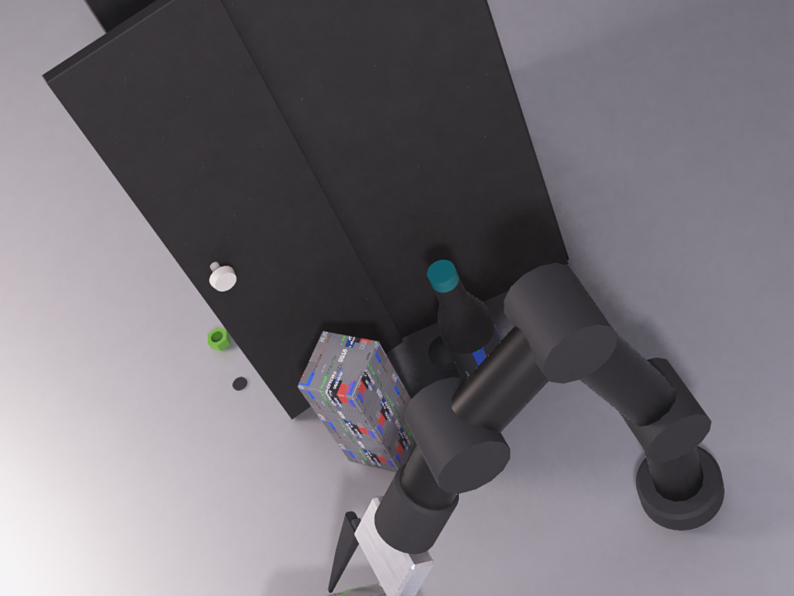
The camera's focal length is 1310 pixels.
How far is the nut @ column 215, row 336 away from the bottle @ column 461, row 319 in meters? Leave out the unit.
0.43
Tell me how far into the scene the nut @ column 215, row 336 sits, measured from the camera. (in meters) Leave out the unit.
1.70
So how much further back is the surface at column 260, row 386 than the box @ column 359, row 400, then in meters? Leave out the unit.
0.26
In the actual world, the surface at column 260, row 386 is how far from the surface at column 328, row 323 in meters? Leave out the unit.
0.17
How far away does the bottle @ column 461, row 319 sit from the point where this was shot in meters? Leave out the unit.
1.41
The surface at column 289, row 355 — depth in meters? Leave out the unit.
1.52
